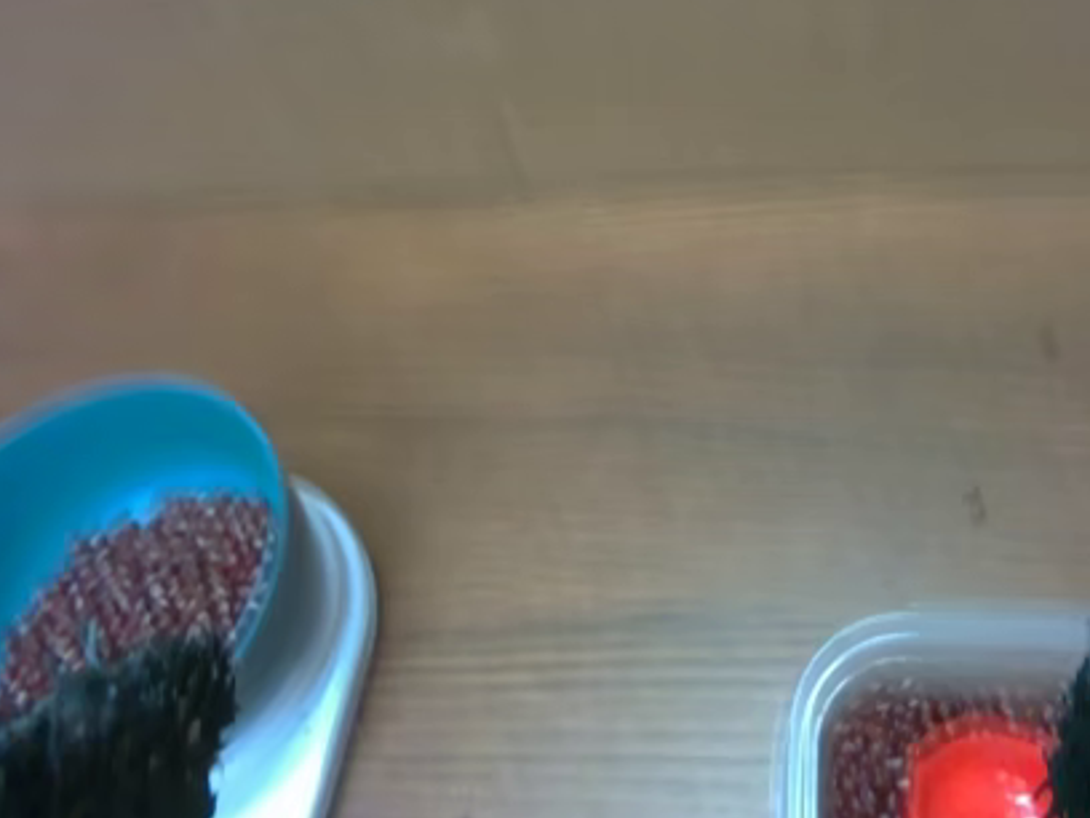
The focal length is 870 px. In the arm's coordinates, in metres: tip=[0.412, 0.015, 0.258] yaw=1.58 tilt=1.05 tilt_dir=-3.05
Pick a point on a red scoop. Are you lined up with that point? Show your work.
Red scoop: pixel (979, 805)
Spot straight below the gripper: below the picture
Offset right in the picture: about 0.072 m
Offset up in the picture: about 0.017 m
Picture right, in the arm's axes = (cos(yaw), sin(yaw)) = (cos(1.58), sin(1.58)) = (-0.009, 1.000)
Picture up, in the arm's axes = (-sin(yaw), cos(yaw)) = (-1.000, -0.009)
Move = offset right * picture right + offset up * picture up = 0.072 * (-0.009, 1.000) + 0.017 * (-1.000, -0.009) = (-0.018, 0.072) m
Target = tip + move = (0.412, 0.015) + (-0.018, 0.072) = (0.394, 0.087) m
Length of the move = sqrt((-0.018)^2 + 0.072^2) = 0.074 m
Lined up (within 0.02 m)? 0.074 >= 0.02, so no
